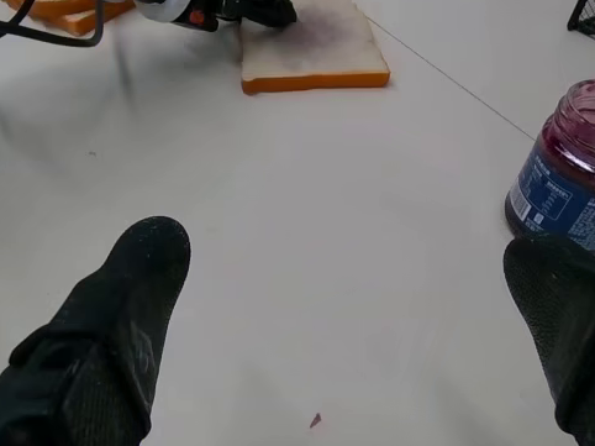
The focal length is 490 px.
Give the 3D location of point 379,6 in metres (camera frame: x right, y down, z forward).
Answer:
(0.077, -0.202, 0.449)

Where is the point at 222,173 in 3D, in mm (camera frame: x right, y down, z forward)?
(-46, -30, 298)

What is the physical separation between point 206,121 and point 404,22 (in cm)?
21.7

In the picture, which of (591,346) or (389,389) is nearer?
(591,346)

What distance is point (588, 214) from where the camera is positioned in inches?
9.18

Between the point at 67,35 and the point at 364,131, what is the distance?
266mm

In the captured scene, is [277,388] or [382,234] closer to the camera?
[277,388]

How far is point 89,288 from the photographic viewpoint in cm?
7.6

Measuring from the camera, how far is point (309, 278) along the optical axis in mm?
244

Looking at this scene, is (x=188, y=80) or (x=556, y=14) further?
(x=556, y=14)

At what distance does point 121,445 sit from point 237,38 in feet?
1.262

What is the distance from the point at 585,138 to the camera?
0.707ft

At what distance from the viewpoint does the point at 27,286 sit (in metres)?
0.242

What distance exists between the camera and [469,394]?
0.213 m

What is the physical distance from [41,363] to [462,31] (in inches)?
17.53

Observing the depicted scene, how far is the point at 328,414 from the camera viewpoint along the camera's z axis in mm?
204

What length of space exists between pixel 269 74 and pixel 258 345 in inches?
8.19

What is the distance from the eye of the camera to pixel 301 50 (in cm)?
37.4

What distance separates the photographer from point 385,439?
0.653 feet

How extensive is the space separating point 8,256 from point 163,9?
7.45 inches

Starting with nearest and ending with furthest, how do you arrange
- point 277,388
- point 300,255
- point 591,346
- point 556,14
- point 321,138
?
1. point 591,346
2. point 277,388
3. point 300,255
4. point 321,138
5. point 556,14

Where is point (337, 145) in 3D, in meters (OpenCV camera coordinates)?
(0.027, -0.051, 0.319)

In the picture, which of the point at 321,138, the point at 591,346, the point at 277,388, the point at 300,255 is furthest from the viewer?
the point at 321,138
